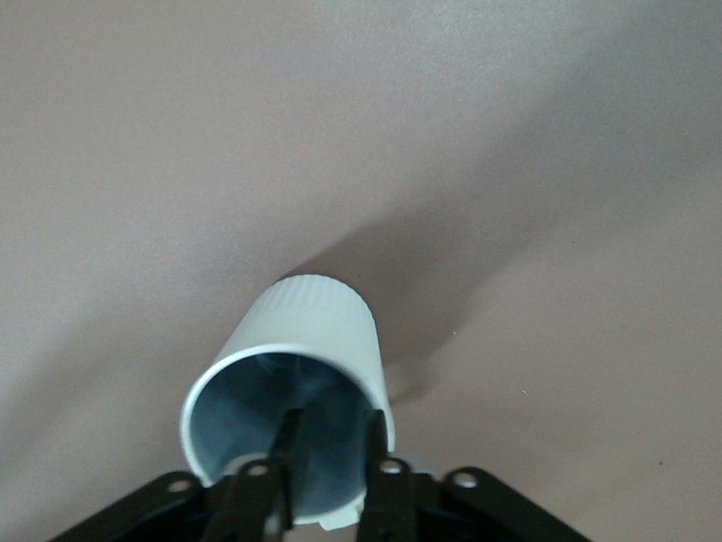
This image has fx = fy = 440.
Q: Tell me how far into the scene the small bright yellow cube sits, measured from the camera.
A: not in view
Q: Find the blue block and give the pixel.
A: not found
